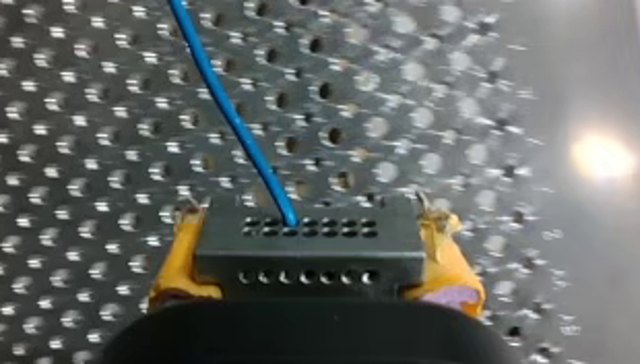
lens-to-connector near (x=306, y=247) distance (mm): 111
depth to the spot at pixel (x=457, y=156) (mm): 281
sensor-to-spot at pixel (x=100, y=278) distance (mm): 295
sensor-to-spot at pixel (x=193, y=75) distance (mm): 283
